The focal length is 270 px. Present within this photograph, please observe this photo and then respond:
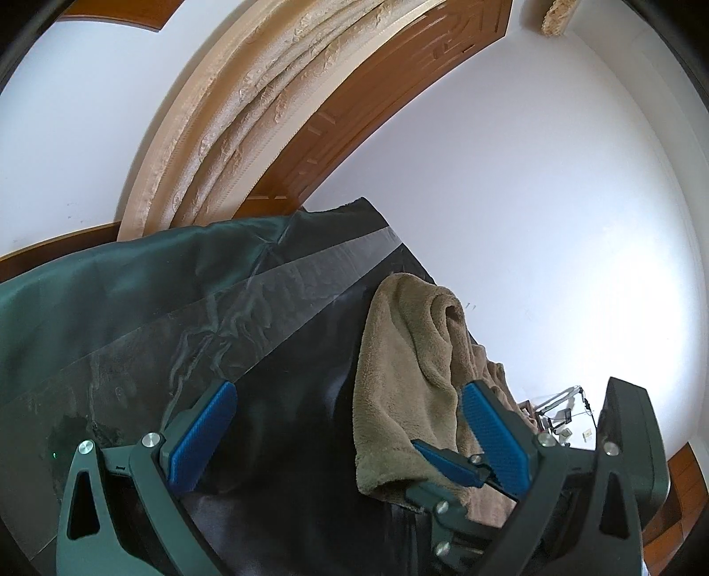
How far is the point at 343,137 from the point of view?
4.551 feet

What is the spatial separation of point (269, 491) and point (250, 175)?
0.889m

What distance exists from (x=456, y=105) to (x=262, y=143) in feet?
4.433

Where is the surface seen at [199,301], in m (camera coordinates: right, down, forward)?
(-0.093, 0.001, 0.150)

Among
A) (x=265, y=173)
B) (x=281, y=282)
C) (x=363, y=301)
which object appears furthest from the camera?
(x=265, y=173)

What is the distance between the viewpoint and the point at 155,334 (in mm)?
118

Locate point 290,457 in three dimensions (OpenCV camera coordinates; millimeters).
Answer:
(-34, 88, 132)

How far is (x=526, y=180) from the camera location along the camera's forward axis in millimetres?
1284

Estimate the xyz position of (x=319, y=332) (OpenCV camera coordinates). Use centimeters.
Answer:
(-2.4, 2.6, 21.2)

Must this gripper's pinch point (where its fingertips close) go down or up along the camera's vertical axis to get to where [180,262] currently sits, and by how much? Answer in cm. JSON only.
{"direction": "up", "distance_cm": 6.0}

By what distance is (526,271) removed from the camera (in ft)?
4.759

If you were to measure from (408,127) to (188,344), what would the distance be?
5.909 ft

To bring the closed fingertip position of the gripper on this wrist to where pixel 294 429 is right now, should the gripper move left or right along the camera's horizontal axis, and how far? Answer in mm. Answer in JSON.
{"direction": "left", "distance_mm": 33}

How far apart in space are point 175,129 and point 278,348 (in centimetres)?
69.0

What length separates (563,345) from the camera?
146.2 cm

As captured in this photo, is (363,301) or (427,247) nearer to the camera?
(363,301)

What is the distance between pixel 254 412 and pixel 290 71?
78.9cm

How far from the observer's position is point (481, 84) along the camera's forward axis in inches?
46.04

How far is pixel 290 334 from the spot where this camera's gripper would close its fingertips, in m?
0.073

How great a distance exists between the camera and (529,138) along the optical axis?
118.4cm

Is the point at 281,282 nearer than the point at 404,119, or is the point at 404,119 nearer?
the point at 281,282

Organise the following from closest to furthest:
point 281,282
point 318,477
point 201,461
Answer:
point 201,461, point 318,477, point 281,282

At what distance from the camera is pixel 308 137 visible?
46.31 inches

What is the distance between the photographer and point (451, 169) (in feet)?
4.736

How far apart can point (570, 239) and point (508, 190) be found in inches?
20.82

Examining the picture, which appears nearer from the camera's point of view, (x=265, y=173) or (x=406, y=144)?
(x=265, y=173)

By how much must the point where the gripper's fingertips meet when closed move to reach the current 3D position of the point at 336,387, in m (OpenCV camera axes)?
(-0.010, 0.028, 0.060)
